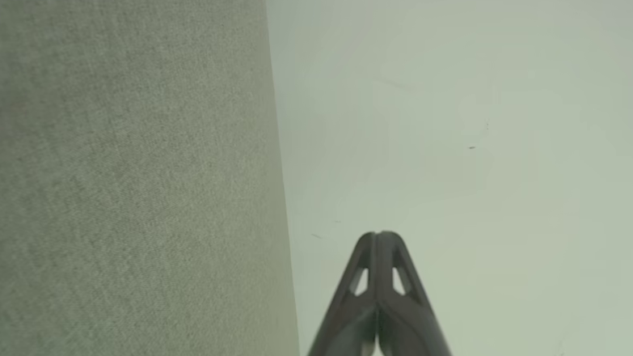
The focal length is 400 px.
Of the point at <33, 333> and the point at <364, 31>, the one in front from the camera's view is the point at <33, 333>.
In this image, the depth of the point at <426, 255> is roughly 25.4 in.
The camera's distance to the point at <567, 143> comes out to 20.2 in.
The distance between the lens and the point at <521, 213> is 22.7 in.
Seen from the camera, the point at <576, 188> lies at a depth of 21.2 in.
